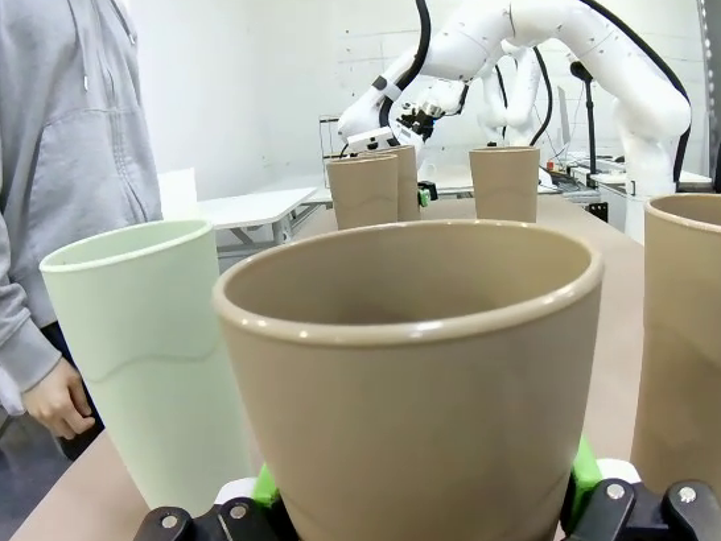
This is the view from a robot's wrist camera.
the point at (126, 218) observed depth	596 millimetres
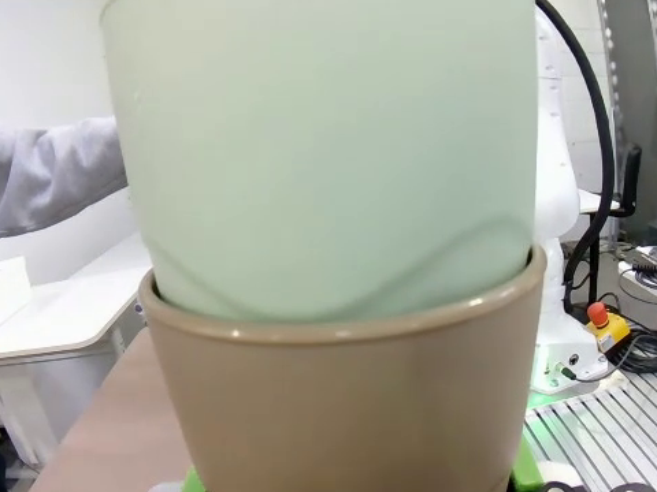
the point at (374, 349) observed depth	68 millimetres
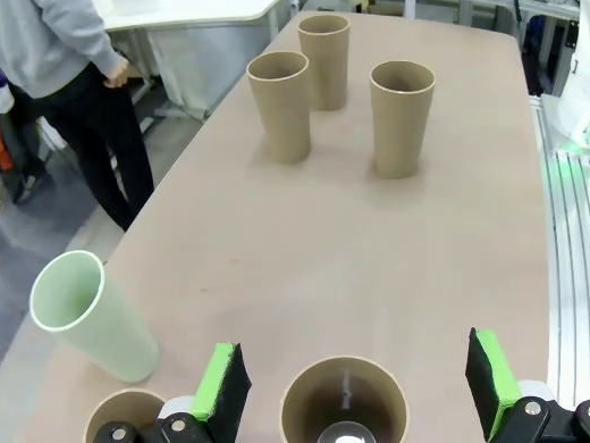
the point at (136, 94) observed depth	2576 millimetres
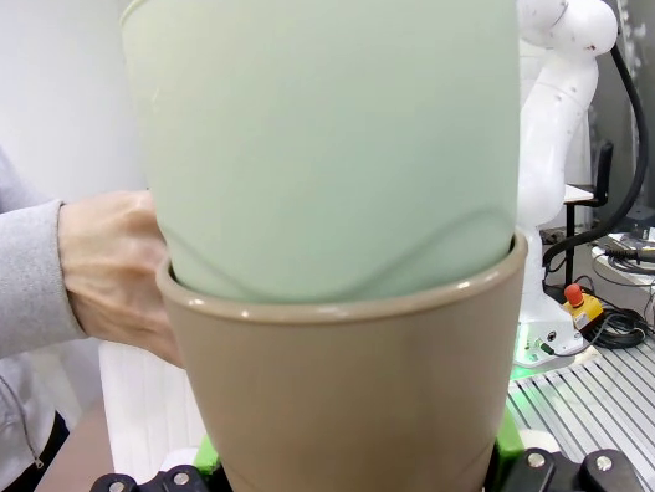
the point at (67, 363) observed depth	1808 millimetres
